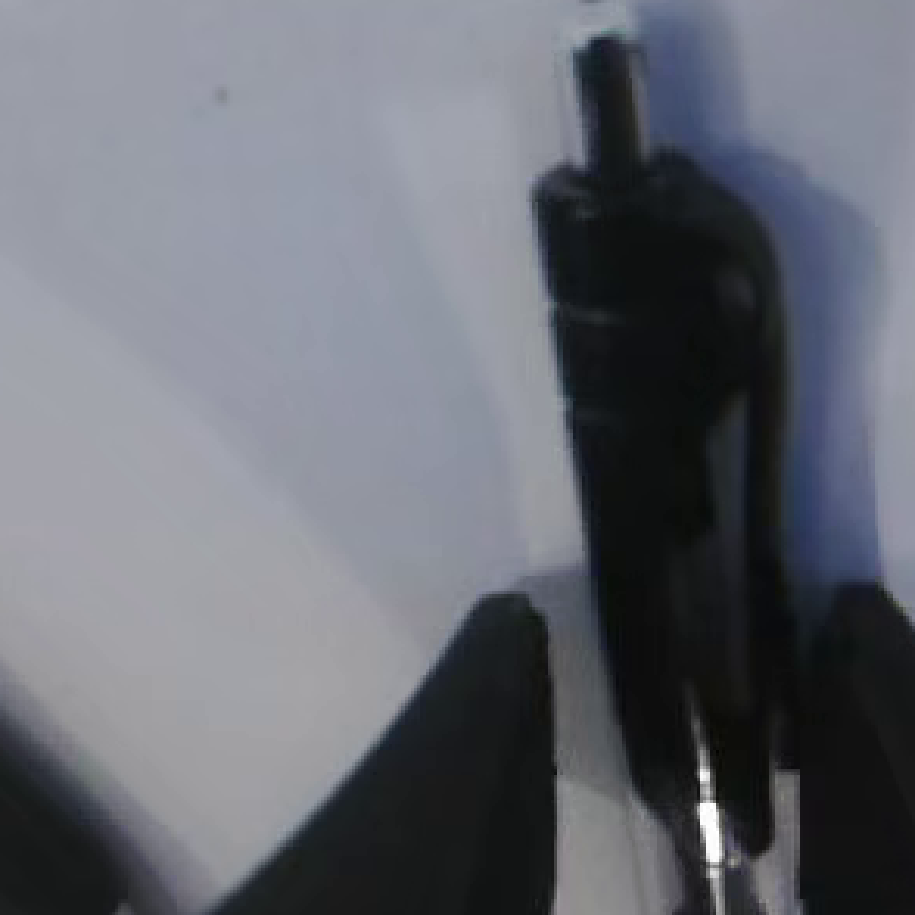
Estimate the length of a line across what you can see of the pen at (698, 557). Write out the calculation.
Actual size ~ 1.3 cm
Edges: (593, 574), (778, 545)
Size in the image = sqrt((778 - 593)**2 + (574 - 545)**2) = 187 px
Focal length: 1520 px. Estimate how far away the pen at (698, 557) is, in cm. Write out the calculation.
Depth = focal length * actual size / size in the image = 1520 * 1.3 / 187 = 10.6 cm
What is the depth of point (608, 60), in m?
0.095
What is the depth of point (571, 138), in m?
0.100
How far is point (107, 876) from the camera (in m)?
0.134
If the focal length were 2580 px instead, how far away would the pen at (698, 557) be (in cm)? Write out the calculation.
Depth = focal length * actual size / size in the image = 2580 * 1.3 / 187 = 17.9 cm
